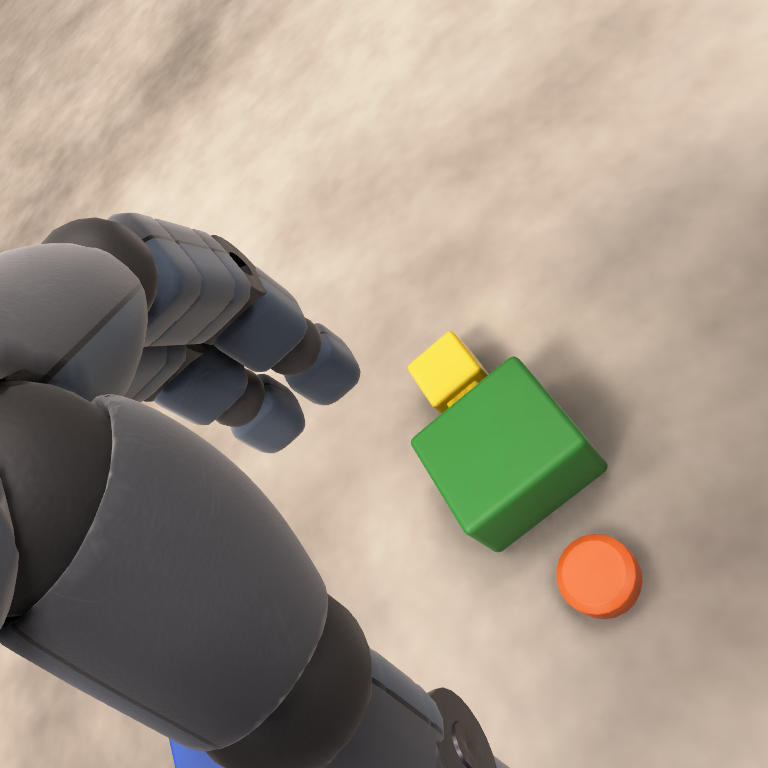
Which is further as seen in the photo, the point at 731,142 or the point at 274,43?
the point at 274,43

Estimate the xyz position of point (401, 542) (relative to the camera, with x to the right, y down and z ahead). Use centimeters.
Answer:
(0.7, 6.7, 31.1)

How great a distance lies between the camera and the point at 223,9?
64.2cm

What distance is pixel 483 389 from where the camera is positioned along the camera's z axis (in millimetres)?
285

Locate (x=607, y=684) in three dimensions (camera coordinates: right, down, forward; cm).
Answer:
(7.4, 10.0, 24.4)

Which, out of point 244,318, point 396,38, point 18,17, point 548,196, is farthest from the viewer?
point 18,17

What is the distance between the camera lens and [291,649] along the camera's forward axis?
80mm

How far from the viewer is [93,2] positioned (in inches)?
33.15

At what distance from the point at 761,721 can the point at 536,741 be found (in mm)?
71

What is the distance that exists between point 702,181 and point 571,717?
21.8 centimetres

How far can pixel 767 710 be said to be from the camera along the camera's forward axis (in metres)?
0.218

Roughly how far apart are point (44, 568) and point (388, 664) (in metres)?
0.050

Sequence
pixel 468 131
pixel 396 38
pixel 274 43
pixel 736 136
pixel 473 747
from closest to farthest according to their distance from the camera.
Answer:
pixel 473 747 → pixel 736 136 → pixel 468 131 → pixel 396 38 → pixel 274 43

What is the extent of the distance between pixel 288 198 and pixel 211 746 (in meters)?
0.417

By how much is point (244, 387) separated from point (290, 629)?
94 millimetres

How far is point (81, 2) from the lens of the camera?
866 millimetres

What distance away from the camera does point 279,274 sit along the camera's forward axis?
1.430 ft

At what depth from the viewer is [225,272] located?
0.138 meters

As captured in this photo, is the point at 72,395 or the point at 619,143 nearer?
the point at 72,395

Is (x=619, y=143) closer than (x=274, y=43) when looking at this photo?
Yes

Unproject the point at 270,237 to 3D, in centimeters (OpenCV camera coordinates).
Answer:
(-7.1, -9.1, 45.7)

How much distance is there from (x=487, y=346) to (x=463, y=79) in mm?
182

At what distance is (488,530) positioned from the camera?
26.6 cm
